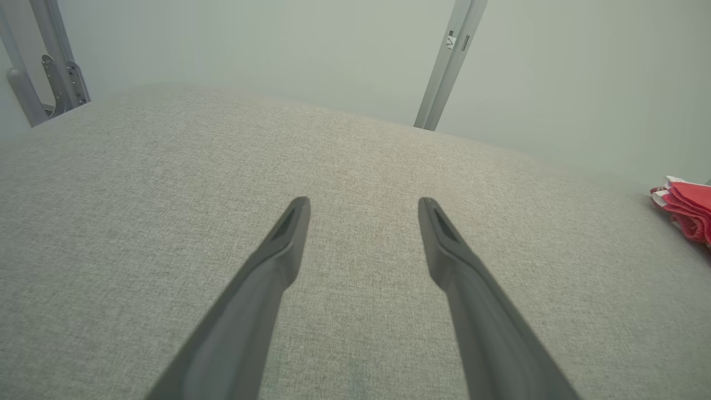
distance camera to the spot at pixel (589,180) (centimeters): 40.5
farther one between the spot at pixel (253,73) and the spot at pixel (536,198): spot at pixel (253,73)
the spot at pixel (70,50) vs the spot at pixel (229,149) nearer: spot at pixel (229,149)
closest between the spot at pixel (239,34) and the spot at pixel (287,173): spot at pixel (287,173)
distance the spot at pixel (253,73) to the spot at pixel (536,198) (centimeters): 64.5
